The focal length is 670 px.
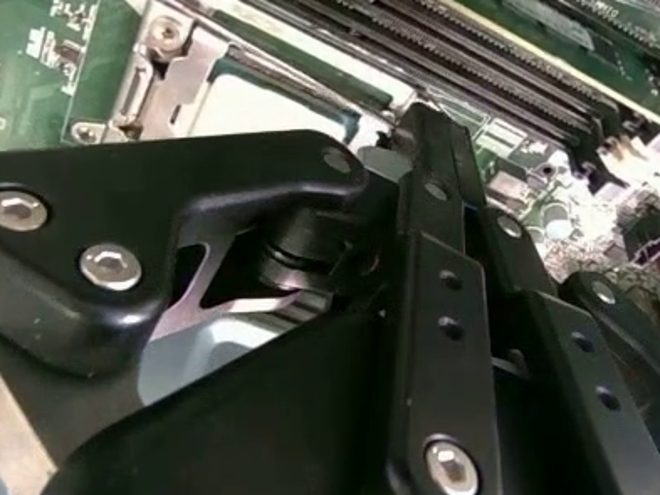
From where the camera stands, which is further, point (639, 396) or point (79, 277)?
point (639, 396)

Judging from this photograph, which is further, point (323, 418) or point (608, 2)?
point (608, 2)

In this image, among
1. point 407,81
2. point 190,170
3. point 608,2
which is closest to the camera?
point 190,170

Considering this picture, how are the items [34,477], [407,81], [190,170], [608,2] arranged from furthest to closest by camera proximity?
1. [407,81]
2. [608,2]
3. [190,170]
4. [34,477]

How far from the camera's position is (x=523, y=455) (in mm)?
78

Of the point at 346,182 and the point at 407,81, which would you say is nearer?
the point at 346,182

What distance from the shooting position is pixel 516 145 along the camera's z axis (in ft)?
0.623

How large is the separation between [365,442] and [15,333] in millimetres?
38

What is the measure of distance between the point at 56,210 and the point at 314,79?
0.111 metres

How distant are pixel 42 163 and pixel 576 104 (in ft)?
0.447

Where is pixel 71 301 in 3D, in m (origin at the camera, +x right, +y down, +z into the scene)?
(-0.026, 0.005, 0.069)

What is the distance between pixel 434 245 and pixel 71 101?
0.143m

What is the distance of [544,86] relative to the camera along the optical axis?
167 mm

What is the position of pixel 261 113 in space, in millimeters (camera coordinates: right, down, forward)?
(-19, -37, 182)

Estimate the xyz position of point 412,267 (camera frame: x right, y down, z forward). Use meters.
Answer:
(0.011, 0.003, 0.090)

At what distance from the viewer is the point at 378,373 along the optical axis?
78 mm

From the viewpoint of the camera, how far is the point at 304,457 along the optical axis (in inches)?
2.66

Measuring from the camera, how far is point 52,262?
2.82 inches

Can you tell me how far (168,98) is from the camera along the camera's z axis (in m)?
0.183

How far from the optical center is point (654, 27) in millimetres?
156

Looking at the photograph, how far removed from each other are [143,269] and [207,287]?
28mm

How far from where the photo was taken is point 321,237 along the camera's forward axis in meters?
0.109
